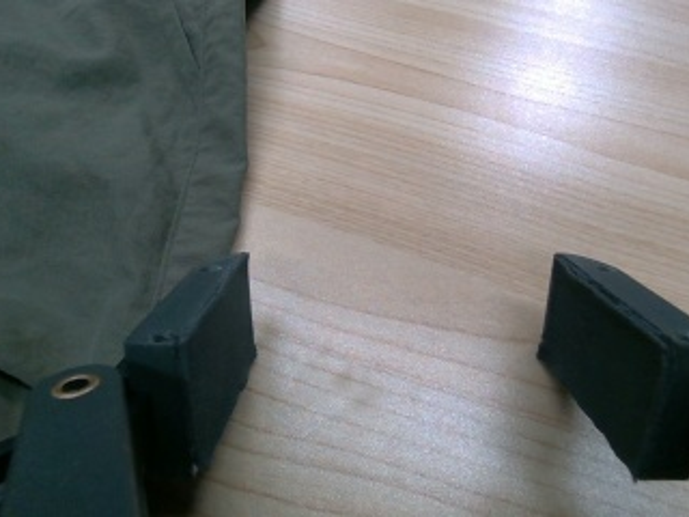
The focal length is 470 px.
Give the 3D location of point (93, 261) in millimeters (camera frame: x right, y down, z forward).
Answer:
(-55, 1, 104)

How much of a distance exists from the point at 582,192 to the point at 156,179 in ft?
0.37

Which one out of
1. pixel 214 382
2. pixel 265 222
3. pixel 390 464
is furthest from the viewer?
pixel 265 222

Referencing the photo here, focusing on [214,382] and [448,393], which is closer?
[214,382]

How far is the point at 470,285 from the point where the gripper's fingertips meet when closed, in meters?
0.02

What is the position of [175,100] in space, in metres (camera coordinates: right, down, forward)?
(-0.051, -0.048, 0.143)

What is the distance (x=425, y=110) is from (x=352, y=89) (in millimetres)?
25

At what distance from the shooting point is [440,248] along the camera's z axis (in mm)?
119

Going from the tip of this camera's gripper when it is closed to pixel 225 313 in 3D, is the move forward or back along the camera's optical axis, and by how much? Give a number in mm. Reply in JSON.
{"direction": "back", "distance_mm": 34}

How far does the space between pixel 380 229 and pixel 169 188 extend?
0.179 ft

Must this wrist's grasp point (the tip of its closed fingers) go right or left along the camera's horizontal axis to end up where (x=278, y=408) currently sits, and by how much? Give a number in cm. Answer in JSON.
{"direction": "left", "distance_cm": 2.7}

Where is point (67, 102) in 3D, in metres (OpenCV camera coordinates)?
(-0.078, -0.044, 0.133)

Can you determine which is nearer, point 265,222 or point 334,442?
point 334,442

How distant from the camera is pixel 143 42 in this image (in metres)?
0.15

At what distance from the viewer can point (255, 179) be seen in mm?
133

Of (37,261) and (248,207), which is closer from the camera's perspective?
(37,261)

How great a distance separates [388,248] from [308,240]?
21 millimetres

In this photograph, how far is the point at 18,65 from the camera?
14.0cm

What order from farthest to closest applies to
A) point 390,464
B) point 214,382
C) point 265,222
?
point 265,222 > point 390,464 > point 214,382

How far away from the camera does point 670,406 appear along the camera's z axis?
61 mm

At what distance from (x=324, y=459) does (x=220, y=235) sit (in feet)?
0.20

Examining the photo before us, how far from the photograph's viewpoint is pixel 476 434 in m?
0.10

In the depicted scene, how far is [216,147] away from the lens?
0.13 meters

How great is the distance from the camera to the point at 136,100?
0.14 m

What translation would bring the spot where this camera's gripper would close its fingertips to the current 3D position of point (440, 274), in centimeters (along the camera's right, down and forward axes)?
(1.1, -0.2, 0.3)

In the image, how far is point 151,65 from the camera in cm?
14.9

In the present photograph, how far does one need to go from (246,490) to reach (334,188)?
0.08m
